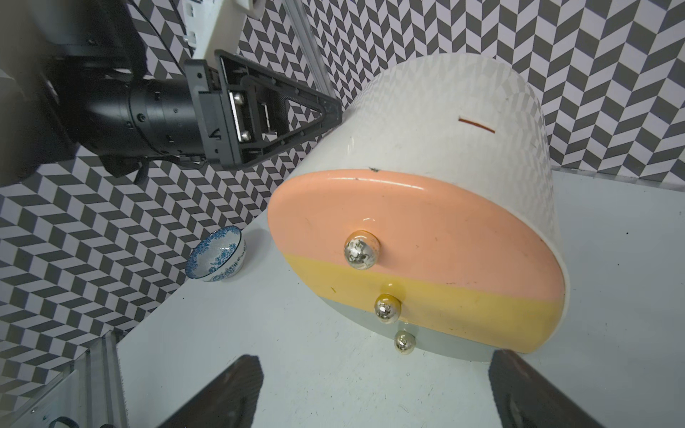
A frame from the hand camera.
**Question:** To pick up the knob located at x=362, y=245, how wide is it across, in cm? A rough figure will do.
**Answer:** 2 centimeters

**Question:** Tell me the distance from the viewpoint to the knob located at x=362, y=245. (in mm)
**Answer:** 133 millimeters

